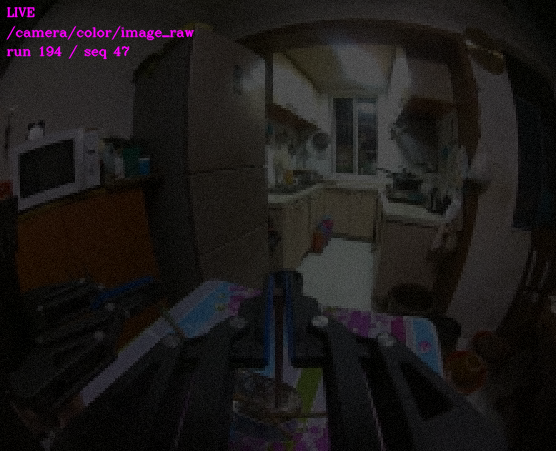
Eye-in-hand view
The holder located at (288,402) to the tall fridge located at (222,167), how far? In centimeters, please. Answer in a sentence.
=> distance from the holder located at (288,402) to the tall fridge located at (222,167) is roughly 89 centimetres
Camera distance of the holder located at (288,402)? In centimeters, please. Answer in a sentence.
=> The holder located at (288,402) has a depth from the camera of 25 centimetres.
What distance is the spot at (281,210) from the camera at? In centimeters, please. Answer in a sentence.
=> The z-distance from the camera to the spot at (281,210) is 171 centimetres.
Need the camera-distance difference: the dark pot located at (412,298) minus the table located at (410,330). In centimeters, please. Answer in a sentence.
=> The dark pot located at (412,298) is more remote from the camera than the table located at (410,330) by 86 centimetres.
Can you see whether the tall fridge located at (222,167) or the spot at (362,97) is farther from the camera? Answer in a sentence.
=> Looking at the tall fridge located at (222,167) and the spot at (362,97), the one further back is the spot at (362,97).
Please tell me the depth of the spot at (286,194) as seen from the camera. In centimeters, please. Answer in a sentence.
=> In camera coordinates, the spot at (286,194) has a depth of 213 centimetres.
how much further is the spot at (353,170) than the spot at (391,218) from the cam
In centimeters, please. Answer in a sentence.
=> The camera's distance to the spot at (353,170) is greater than its distance to the spot at (391,218) by 187 centimetres.
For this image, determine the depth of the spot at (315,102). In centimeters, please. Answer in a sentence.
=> The spot at (315,102) has a depth from the camera of 274 centimetres.
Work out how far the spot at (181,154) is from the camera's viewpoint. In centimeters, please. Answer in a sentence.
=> Measured from the camera, the spot at (181,154) is 76 centimetres away.
